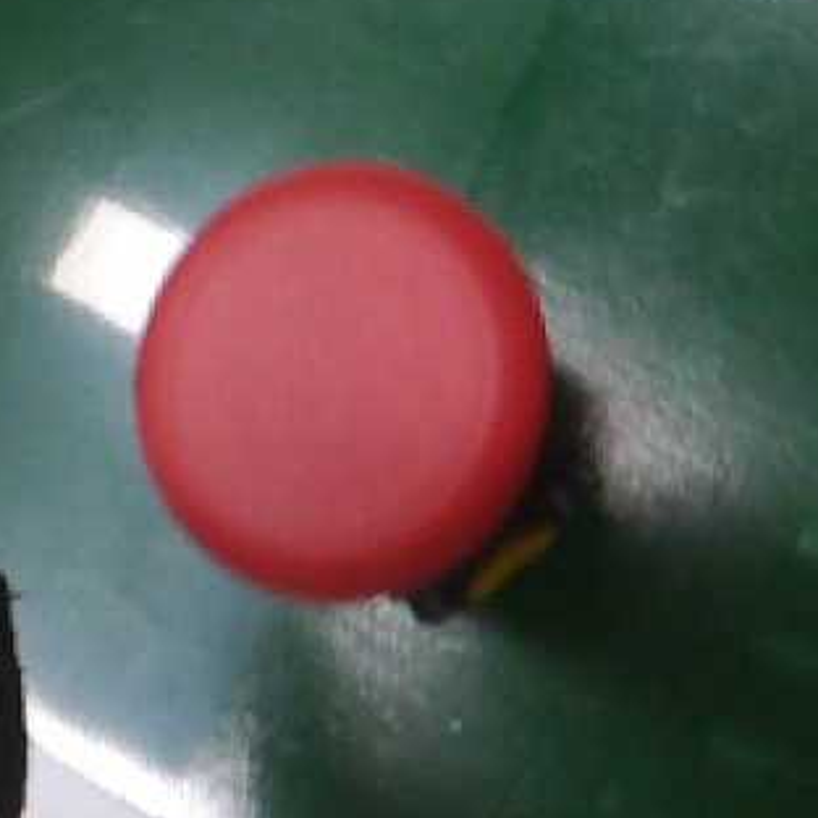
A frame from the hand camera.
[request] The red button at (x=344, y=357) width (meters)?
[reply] 0.039 meters
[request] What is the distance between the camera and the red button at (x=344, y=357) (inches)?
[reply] 4.7 inches
